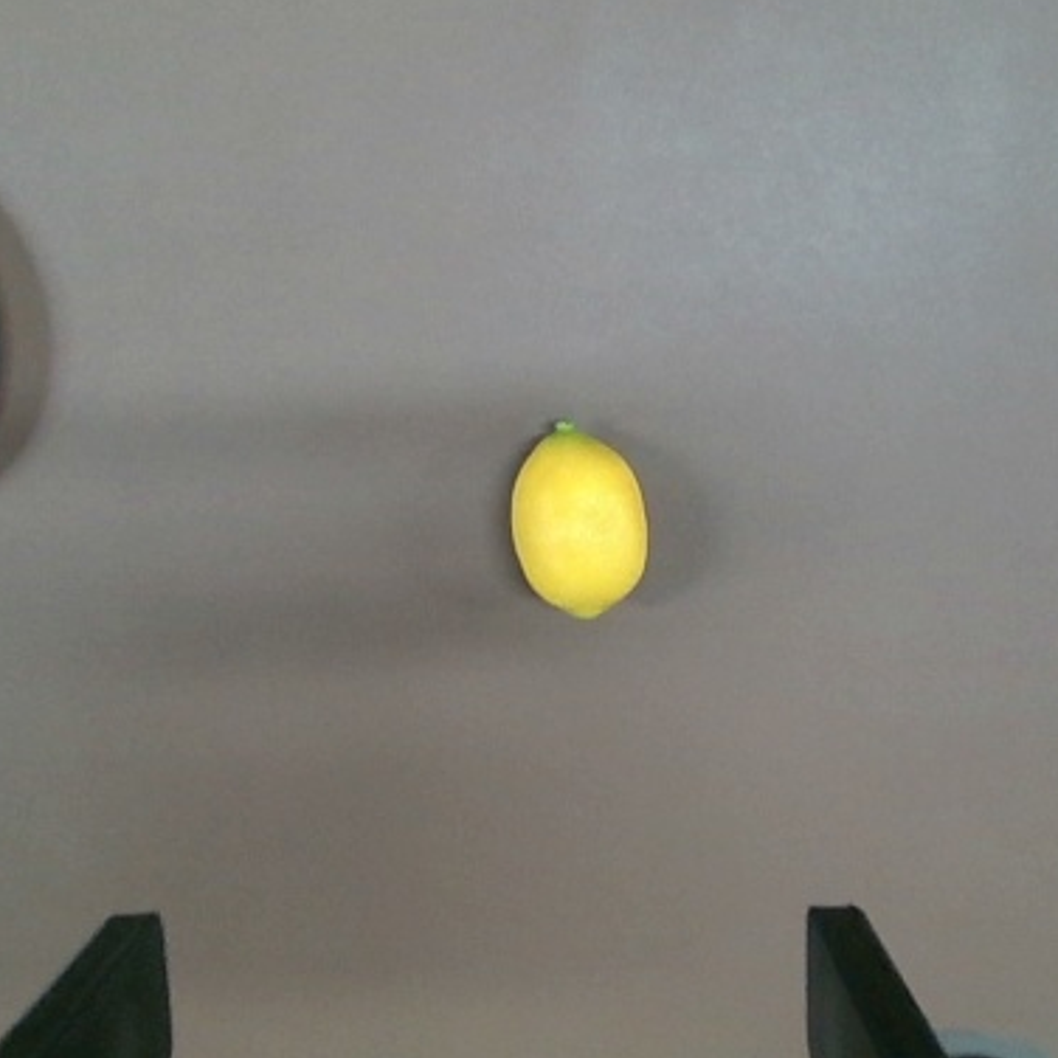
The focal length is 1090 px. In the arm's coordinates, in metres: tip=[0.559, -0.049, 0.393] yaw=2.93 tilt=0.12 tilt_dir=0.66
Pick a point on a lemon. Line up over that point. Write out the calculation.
Lemon: pixel (575, 496)
Where the gripper would land: (587, 508)
Error right in the image ≈ -0.005 m
Error up in the image ≈ 0.005 m
Image right, in the arm's axes = (cos(yaw), sin(yaw)) = (cos(2.93), sin(2.93)) = (-0.978, 0.210)
Image up, in the arm's axes = (-sin(yaw), cos(yaw)) = (-0.210, -0.978)
Move = error right × image right + error up × image up = -0.005 × (-0.978, 0.210) + 0.005 × (-0.210, -0.978) = (0.004, -0.006) m
Target = tip + move = (0.559, -0.049) + (0.004, -0.006) = (0.563, -0.055) m
Length of the move = √(0.004² + (-0.006)²) = 0.007 m
Lined up already (within 0.02 m)? 0.007 < 0.02, so yes
